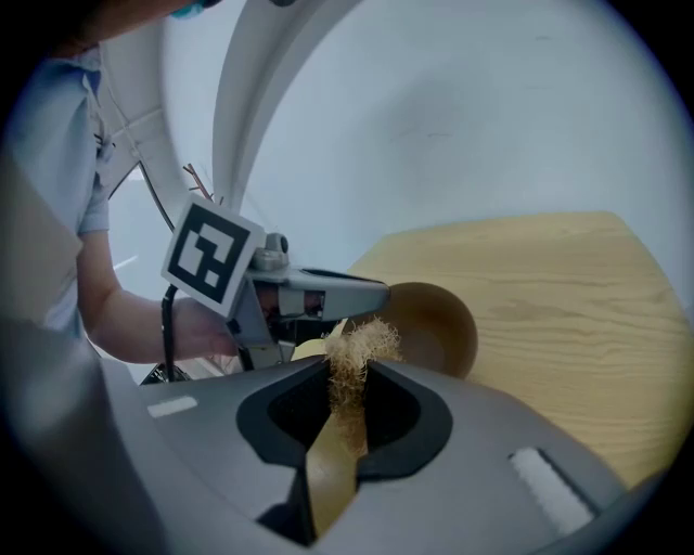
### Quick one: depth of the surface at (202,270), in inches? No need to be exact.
3 in

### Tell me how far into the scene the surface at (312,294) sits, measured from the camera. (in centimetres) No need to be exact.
12 cm

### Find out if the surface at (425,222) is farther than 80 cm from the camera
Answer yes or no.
no

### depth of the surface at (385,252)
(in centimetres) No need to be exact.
41 cm

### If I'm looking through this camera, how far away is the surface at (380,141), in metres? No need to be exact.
0.32 m

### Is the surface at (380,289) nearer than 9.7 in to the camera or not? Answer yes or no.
yes

